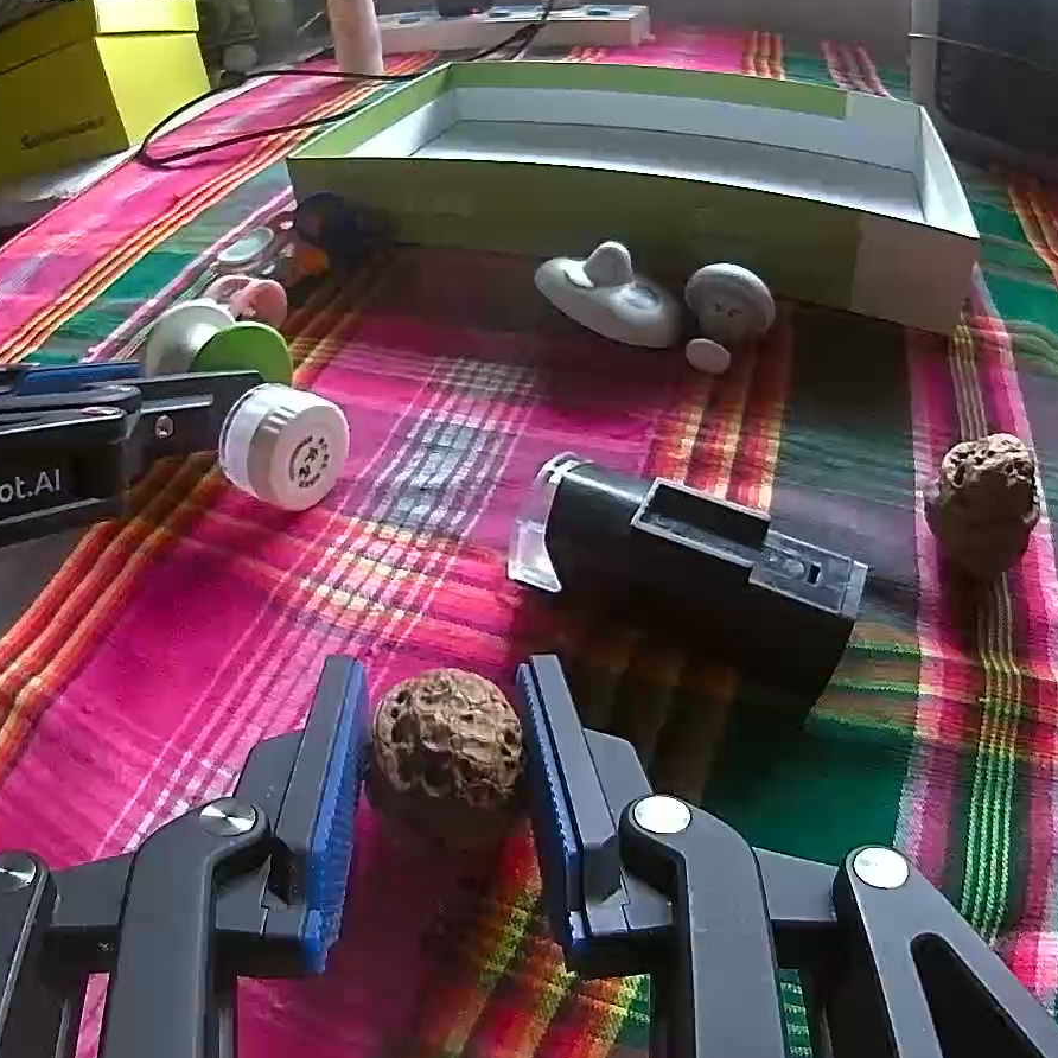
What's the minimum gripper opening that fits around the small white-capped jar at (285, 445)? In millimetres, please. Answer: 30
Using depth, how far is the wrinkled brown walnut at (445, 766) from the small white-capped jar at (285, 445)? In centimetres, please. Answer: 8.5
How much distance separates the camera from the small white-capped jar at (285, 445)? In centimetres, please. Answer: 15.9
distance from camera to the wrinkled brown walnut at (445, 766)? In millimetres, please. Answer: 98
